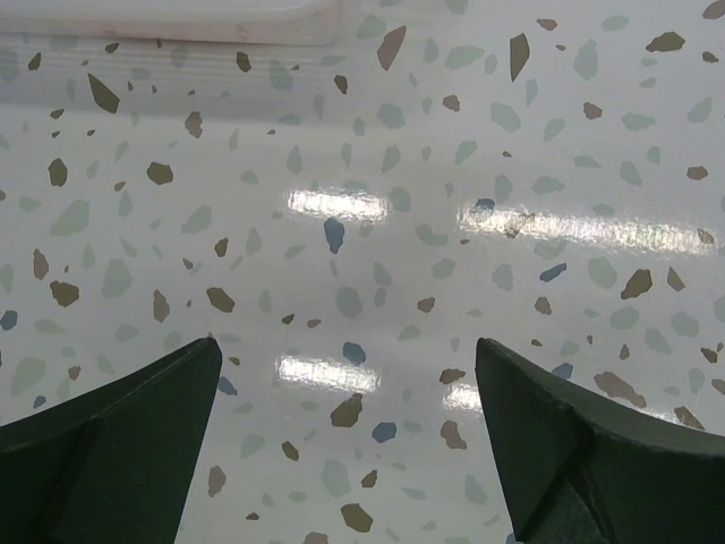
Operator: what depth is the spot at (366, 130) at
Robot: 10.5 inches
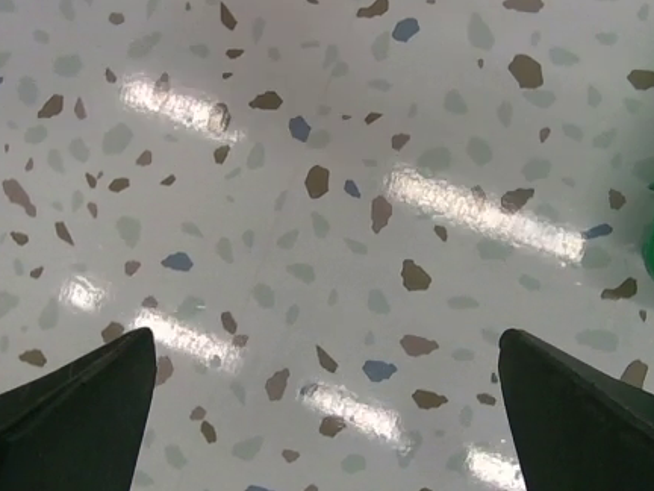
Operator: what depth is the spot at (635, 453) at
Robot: 3.2 inches
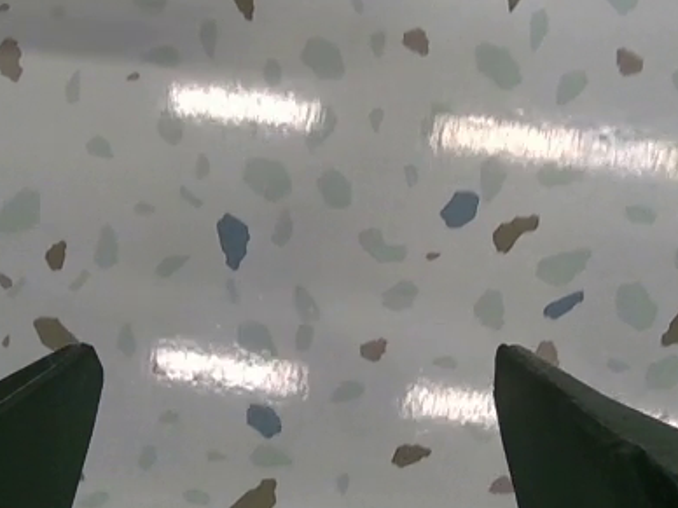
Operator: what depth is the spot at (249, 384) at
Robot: 10.8 inches
